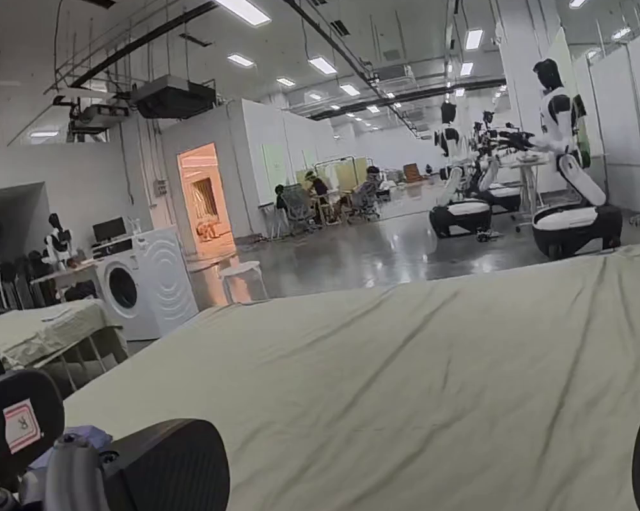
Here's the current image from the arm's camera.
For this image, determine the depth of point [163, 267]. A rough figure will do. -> about 10 ft
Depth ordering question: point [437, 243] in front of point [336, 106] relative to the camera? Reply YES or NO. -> YES
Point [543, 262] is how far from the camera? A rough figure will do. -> about 8 ft
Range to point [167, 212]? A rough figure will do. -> about 27 ft
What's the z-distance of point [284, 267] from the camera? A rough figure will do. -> about 16 ft
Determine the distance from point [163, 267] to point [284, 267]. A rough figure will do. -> about 7 ft
